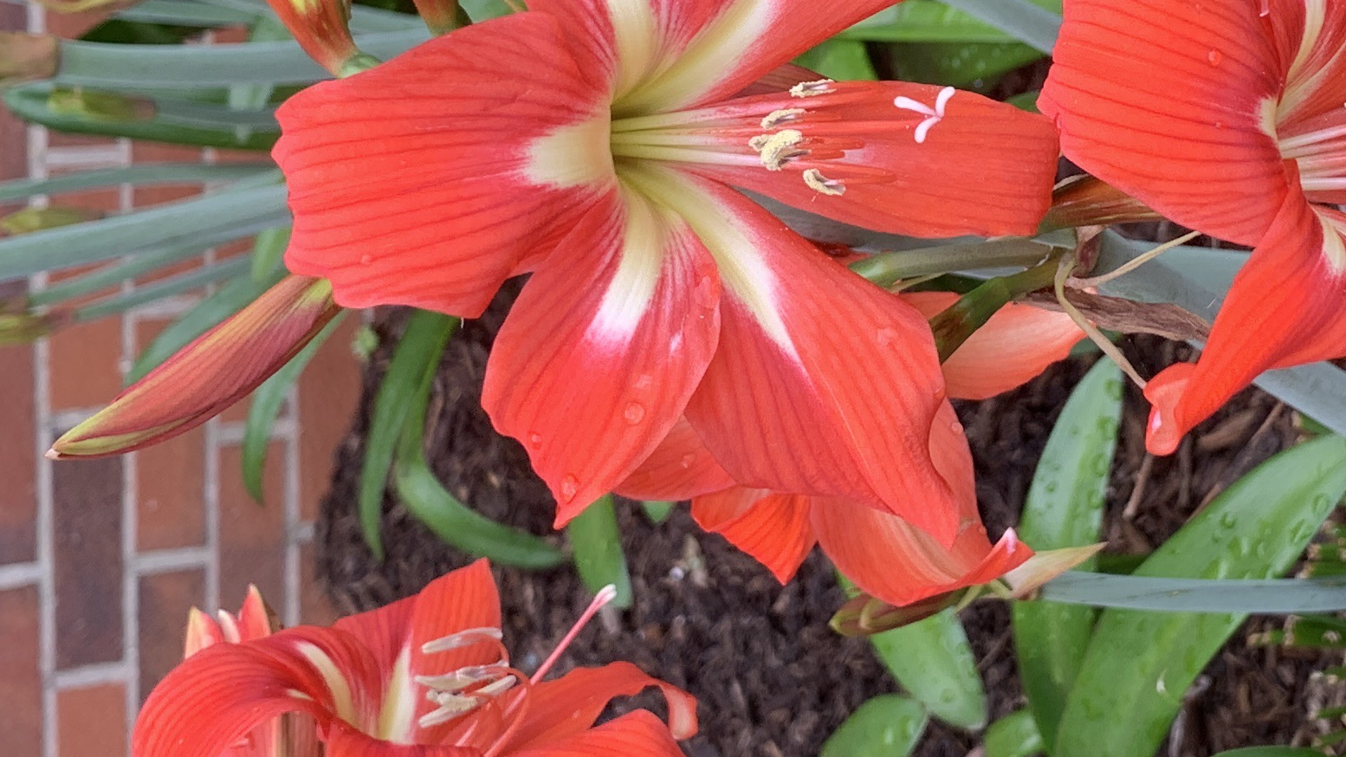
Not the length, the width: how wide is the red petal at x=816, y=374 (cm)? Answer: 4.1 centimeters
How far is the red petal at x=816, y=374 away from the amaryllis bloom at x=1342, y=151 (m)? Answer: 0.108 meters
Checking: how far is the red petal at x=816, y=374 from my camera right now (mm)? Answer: 494 millimeters
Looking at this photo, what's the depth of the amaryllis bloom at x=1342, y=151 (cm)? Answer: 53.5 centimeters
